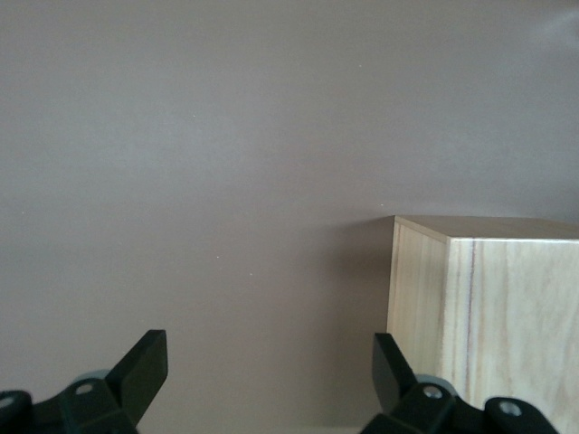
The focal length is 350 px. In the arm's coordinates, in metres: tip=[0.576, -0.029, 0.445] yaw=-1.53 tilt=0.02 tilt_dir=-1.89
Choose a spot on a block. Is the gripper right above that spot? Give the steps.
Block: at (483, 298)
Where the gripper would land: (283, 232)
Offset right in the image ≈ 0.241 m
Offset up in the image ≈ -0.058 m
Image right, in the arm's axes = (cos(yaw), sin(yaw)) = (cos(-1.53), sin(-1.53)) = (0.041, -0.999)
Image up, in the arm's axes = (-sin(yaw), cos(yaw)) = (0.999, 0.041)
Move = offset right · image right + offset up · image up = 0.241 · (0.041, -0.999) + (-0.058) · (0.999, 0.041) = (-0.048, -0.243) m
Goal = tip + move = (0.576, -0.029) + (-0.048, -0.243) = (0.528, -0.272) m
Distance to move = √((-0.048)² + (-0.243)²) = 0.248 m
Lined up (within 0.02 m)? 0.248 ≥ 0.02, so no
